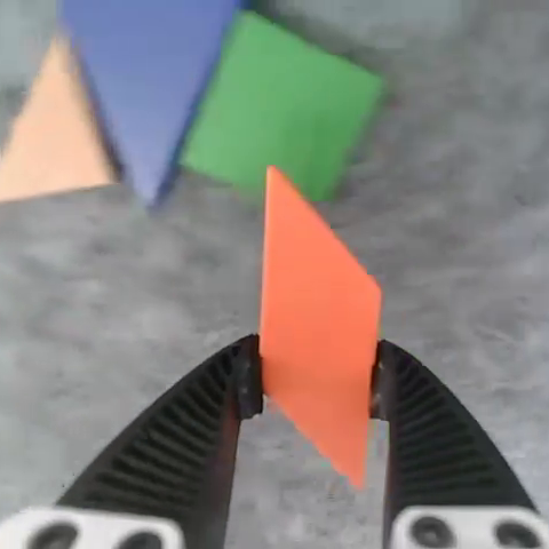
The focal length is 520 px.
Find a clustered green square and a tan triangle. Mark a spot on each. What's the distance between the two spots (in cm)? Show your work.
Clustered green square: pixel (284, 103), depth: about 12.4 cm
Tan triangle: pixel (49, 142), depth: about 12.9 cm
Difference across the image: about 5.9 cm
Depth difference = 12.9 - 12.4 = 0.5 cm
Distance = sqrt(difference across the image^2 + depth difference^2) = sqrt(5.9^2 + 0.5^2) = 5.9 cm
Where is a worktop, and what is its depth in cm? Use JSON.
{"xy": [540, 228], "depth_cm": 14.1}
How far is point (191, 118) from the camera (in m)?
0.126
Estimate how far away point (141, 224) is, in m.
0.145
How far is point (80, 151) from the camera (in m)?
0.131
